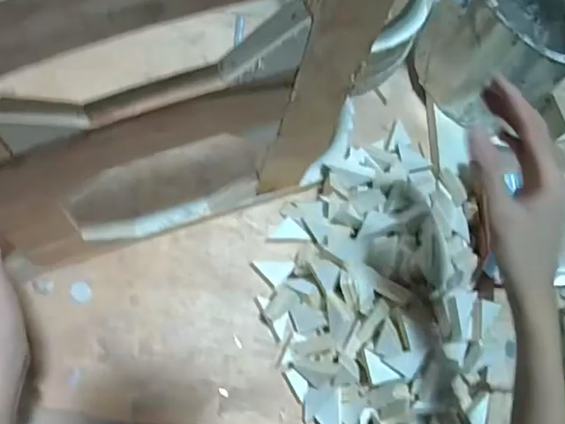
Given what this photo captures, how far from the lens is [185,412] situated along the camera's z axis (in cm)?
52.2

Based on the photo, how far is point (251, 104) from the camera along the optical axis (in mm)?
363

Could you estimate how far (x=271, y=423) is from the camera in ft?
1.736

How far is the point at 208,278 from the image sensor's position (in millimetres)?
562

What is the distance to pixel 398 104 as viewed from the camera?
0.665 metres

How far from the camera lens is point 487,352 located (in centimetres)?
51.6

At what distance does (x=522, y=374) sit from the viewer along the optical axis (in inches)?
13.51

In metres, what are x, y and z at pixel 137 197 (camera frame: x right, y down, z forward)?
(-0.162, -0.017, 0.598)

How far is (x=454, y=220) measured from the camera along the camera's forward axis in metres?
0.578

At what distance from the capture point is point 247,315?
557mm

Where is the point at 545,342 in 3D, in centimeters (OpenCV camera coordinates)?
(18.0, 6.9, 32.2)

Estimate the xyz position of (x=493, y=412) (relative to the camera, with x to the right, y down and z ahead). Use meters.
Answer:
(0.232, 0.181, 0.508)
